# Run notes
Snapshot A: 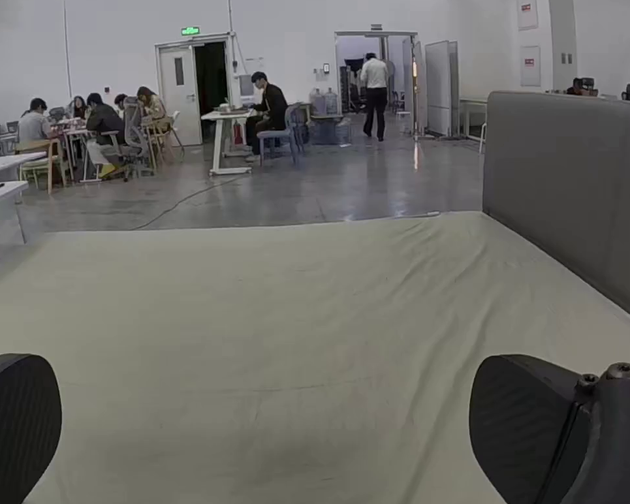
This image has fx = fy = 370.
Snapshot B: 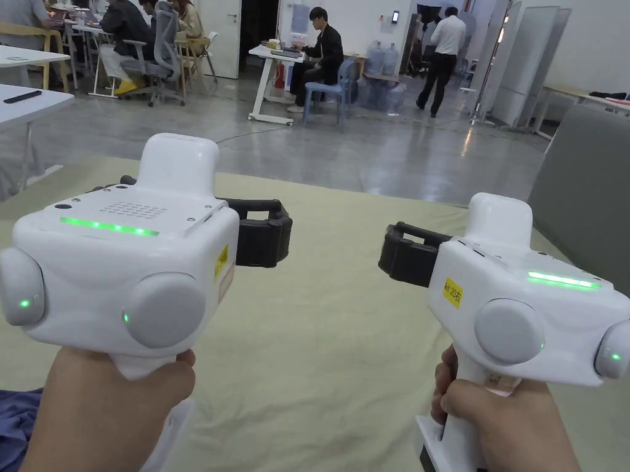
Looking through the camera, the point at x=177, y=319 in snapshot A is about 0.90 meters away.
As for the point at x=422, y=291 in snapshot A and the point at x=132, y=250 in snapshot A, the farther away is the point at x=132, y=250 in snapshot A.
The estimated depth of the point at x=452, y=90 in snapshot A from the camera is 6.03 meters.
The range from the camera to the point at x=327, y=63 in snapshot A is 6.49 meters.
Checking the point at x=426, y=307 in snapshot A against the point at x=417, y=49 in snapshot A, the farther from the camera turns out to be the point at x=417, y=49 in snapshot A.
